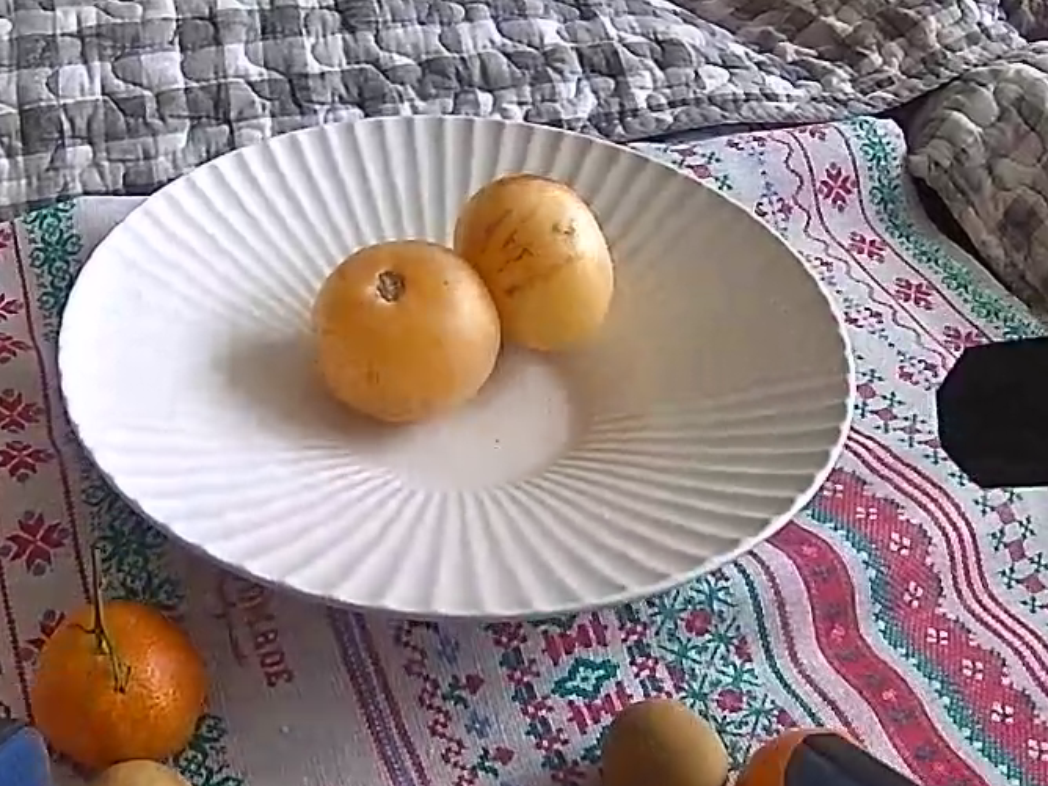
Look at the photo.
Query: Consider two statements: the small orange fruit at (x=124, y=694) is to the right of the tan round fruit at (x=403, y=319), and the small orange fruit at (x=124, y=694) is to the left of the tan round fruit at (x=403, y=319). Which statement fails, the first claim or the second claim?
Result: the first claim
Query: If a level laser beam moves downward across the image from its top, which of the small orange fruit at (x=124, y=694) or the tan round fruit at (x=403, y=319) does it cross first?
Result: the tan round fruit
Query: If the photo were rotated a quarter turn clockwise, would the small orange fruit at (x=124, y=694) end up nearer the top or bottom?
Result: top
